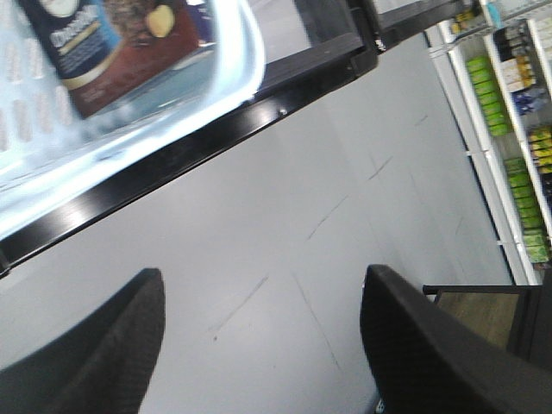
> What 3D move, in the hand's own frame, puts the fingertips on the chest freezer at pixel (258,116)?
left: 0.2 cm; down: 4.1 cm; forward: 42.8 cm
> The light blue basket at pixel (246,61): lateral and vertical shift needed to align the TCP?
left: 1.0 cm; up: 4.5 cm
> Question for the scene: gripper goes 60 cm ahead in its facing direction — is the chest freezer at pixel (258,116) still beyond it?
no
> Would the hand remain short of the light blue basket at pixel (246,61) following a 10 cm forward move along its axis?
yes
